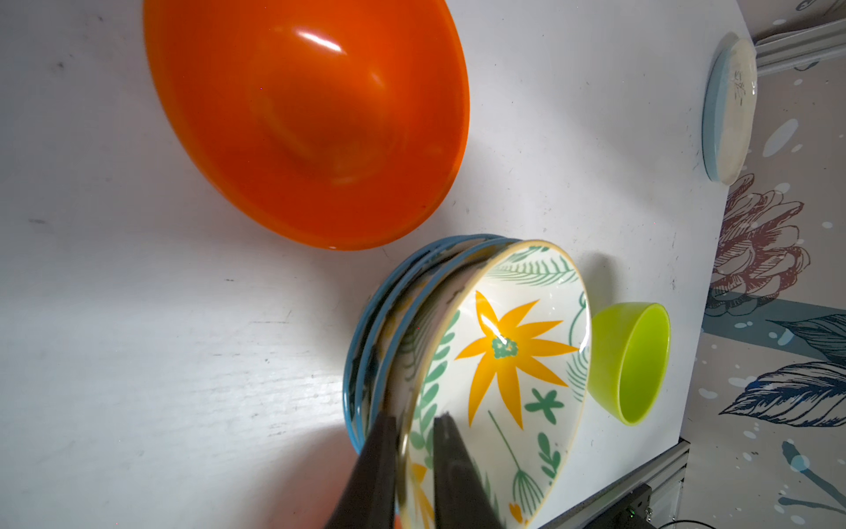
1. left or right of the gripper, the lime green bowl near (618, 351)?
right
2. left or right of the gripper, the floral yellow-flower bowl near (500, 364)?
right
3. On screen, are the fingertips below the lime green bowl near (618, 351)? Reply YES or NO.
YES
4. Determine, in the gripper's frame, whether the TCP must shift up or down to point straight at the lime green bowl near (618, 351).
down
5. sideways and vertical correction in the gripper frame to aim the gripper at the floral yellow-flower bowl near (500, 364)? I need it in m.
0.048 right, 0.041 down
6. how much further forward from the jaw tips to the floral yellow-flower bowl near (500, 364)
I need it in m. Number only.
0.065
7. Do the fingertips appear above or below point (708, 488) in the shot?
above
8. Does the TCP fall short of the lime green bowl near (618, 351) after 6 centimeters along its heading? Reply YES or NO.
YES
